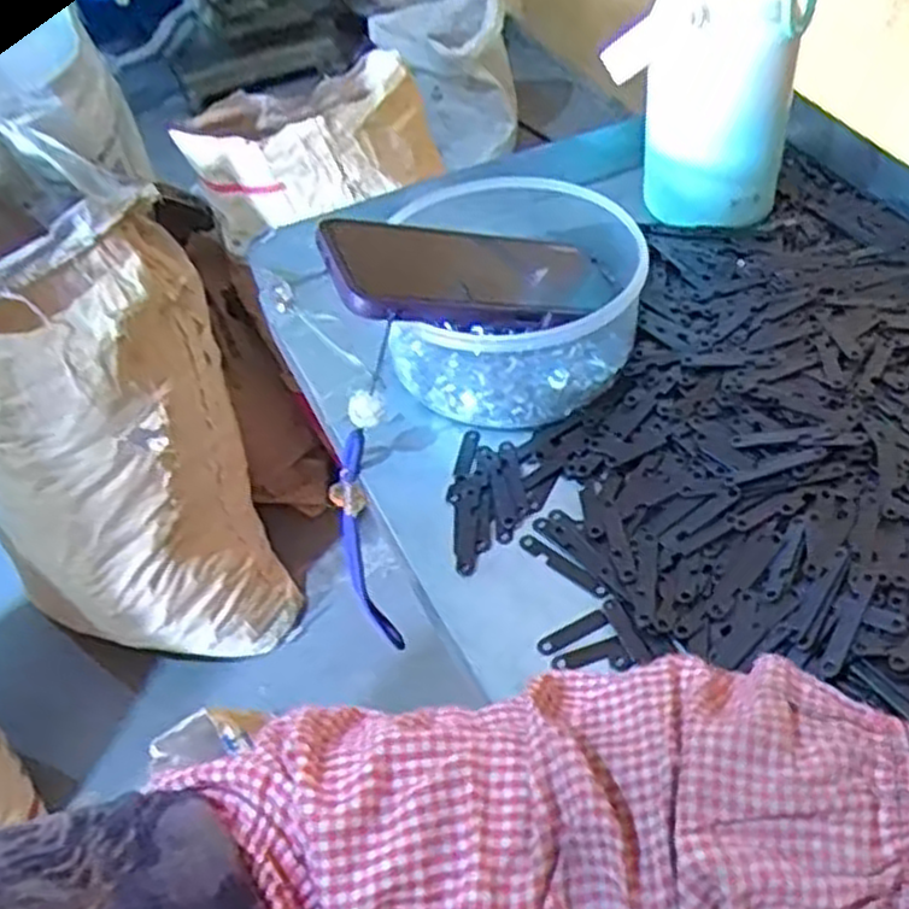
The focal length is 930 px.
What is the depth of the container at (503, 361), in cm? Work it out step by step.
Edge pixels: (391, 328), (636, 328)
True size ≈ 14.1 cm
Size in pixels = 636 − 391 = 245 px
Depth = focal length × true size / size in pixels = 930 × 14.1 / 245 = 53.5 cm
